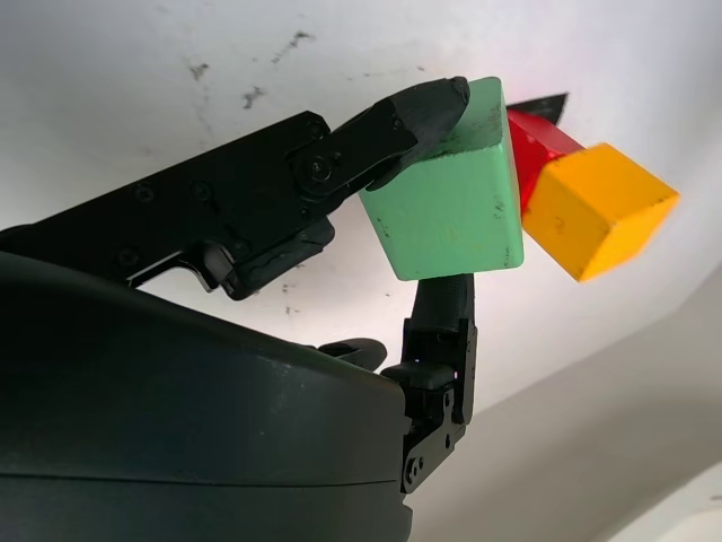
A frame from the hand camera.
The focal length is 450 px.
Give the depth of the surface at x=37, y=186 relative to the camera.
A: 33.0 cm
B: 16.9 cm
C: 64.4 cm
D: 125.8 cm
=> B
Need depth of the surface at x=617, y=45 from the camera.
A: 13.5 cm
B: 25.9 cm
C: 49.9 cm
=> B
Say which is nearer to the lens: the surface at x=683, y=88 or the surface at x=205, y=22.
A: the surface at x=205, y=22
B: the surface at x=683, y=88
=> A
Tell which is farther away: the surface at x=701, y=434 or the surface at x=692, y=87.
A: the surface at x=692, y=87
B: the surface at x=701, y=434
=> B
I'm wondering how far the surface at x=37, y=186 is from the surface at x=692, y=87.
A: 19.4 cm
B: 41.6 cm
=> B
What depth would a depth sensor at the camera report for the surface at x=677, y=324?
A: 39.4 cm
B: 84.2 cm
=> B
